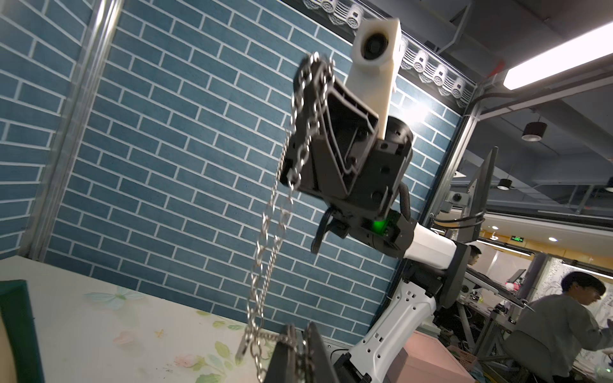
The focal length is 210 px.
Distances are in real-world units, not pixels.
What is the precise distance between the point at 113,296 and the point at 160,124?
41.8 cm

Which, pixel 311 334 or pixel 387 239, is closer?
pixel 311 334

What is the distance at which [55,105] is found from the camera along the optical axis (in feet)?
1.634

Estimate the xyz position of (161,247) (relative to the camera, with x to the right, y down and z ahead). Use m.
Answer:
(-0.391, 0.110, 0.607)

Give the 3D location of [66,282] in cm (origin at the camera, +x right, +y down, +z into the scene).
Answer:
(-54.7, 16.8, 50.1)

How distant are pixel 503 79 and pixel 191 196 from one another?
0.966 m

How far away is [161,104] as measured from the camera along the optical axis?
562 mm

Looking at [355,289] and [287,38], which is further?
[355,289]

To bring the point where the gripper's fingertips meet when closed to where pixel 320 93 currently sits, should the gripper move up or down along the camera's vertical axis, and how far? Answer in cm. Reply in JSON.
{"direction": "up", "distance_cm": 10.7}

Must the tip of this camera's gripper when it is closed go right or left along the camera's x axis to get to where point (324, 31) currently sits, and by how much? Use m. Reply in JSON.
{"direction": "right", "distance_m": 0.071}

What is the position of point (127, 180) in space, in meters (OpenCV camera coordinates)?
(-0.457, -0.063, 0.571)

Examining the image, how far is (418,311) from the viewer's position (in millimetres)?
413

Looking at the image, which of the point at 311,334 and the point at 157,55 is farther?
the point at 157,55

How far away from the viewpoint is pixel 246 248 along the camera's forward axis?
650mm

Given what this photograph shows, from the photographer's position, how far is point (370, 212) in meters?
0.157

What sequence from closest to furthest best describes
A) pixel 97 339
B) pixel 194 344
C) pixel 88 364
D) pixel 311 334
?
pixel 311 334
pixel 88 364
pixel 97 339
pixel 194 344

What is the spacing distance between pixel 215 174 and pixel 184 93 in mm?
210

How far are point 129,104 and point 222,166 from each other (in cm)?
26.4

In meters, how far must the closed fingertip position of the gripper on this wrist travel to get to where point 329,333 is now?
0.753

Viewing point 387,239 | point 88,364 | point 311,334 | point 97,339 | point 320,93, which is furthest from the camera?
point 97,339

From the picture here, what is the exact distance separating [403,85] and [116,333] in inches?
37.35

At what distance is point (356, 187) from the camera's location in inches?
6.40

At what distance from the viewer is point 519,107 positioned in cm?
65.9

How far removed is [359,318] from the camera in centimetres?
76.0

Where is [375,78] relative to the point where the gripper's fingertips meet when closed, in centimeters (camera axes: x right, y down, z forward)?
(6.5, -15.1, 8.6)

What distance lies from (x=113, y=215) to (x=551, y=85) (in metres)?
1.227

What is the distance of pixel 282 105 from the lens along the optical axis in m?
0.615
